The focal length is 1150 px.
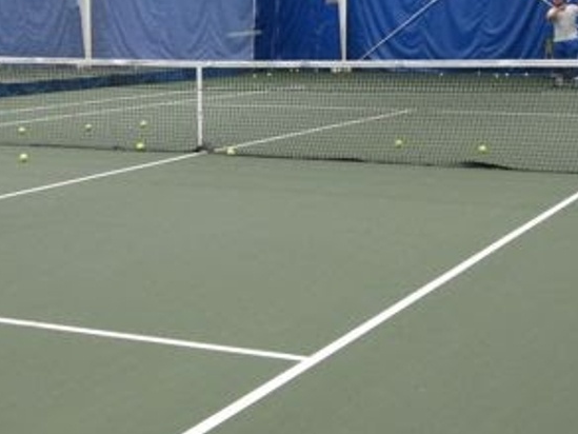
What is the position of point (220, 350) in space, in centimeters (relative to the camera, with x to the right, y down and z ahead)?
(-28, 54, 467)

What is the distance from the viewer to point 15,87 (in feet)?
65.2

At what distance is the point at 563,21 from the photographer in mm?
20399

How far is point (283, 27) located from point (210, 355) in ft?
76.1

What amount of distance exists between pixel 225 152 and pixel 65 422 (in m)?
7.54

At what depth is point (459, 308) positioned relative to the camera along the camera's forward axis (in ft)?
17.5

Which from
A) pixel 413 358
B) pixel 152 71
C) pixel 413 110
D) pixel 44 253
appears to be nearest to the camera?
pixel 413 358

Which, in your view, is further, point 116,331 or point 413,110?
point 413,110

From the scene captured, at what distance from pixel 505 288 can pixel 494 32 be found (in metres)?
20.2

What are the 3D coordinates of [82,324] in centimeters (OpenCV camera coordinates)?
(-91, 47, 507)

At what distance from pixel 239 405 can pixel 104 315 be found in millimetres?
1375

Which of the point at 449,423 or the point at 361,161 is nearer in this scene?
the point at 449,423

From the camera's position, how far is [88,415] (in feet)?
12.9

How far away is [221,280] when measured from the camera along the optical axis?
589 cm

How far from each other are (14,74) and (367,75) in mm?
8021

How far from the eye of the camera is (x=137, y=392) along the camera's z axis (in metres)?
4.17

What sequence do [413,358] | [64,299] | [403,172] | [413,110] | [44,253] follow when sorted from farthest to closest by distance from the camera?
[413,110] → [403,172] → [44,253] → [64,299] → [413,358]

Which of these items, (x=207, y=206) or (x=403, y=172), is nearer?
(x=207, y=206)

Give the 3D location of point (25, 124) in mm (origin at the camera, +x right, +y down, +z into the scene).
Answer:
(-3377, -1181, 14649)

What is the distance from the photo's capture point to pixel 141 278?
5943 mm

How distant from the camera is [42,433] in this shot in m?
3.77

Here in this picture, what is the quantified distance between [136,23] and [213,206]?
1949cm

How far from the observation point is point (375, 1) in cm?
2604
